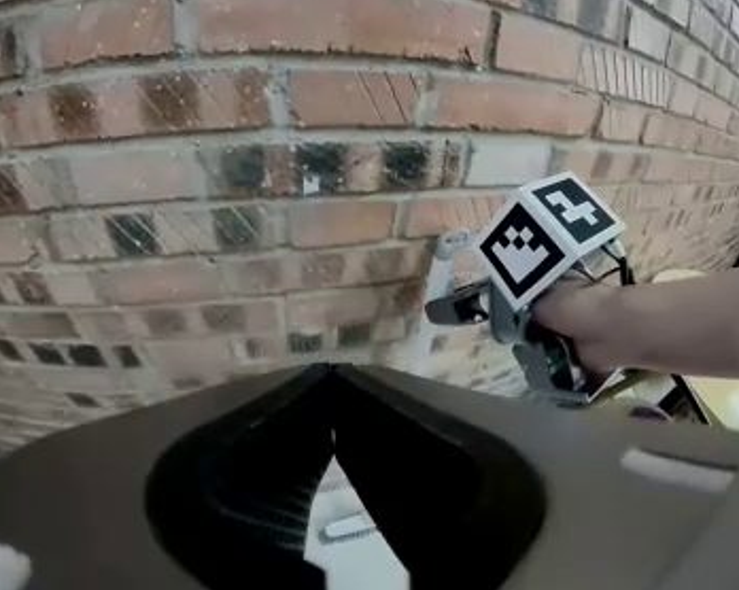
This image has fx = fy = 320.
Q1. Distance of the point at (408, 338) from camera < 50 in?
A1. Yes.

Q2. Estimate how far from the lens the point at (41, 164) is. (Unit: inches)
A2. 7 in.

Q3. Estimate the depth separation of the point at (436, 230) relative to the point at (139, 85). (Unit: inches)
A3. 7 in.

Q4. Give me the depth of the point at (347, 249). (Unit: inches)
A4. 13 in.

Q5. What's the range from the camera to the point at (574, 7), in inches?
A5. 8 in.

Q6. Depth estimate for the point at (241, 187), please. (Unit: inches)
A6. 10 in.

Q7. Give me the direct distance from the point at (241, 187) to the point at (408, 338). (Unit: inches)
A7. 13 in.

